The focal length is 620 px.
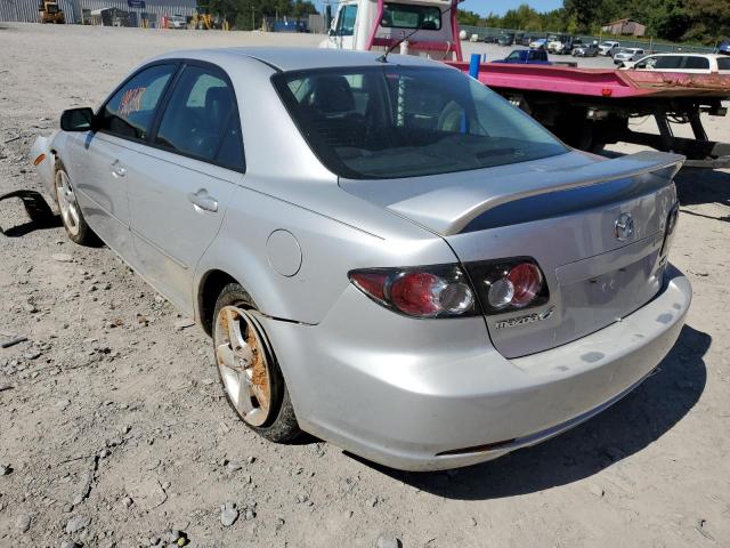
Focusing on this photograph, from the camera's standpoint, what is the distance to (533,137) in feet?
10.2

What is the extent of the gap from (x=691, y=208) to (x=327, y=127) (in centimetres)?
582

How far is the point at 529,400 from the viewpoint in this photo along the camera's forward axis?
78.6 inches

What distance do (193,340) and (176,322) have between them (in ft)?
0.94

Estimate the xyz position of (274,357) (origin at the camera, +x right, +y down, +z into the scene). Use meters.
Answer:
(-0.36, 0.33, 2.44)

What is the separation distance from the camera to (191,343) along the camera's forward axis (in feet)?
11.7

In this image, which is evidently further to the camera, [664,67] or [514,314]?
[664,67]

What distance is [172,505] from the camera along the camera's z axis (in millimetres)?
2361

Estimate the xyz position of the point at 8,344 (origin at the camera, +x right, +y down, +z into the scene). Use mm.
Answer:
(-1986, 391, 3445)

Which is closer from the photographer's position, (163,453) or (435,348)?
(435,348)

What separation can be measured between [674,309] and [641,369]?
37 cm

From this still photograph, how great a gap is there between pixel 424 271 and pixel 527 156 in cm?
119

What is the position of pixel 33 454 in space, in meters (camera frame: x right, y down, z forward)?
(-1.39, 0.76, 2.60)

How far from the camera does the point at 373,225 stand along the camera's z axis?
2023 millimetres

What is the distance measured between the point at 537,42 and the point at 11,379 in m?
61.8

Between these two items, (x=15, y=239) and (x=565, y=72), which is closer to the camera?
(x=15, y=239)

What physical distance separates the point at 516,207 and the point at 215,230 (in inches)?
51.1

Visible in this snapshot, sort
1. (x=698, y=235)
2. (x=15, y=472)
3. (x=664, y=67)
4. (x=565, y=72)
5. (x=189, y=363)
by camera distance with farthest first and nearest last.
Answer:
(x=664, y=67) > (x=565, y=72) > (x=698, y=235) > (x=189, y=363) > (x=15, y=472)

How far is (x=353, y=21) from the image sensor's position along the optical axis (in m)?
11.8

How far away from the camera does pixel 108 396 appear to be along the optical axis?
301 cm

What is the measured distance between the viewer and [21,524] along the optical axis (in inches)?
88.4

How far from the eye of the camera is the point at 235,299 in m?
2.65

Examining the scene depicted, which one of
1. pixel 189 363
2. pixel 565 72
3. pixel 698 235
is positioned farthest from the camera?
pixel 565 72
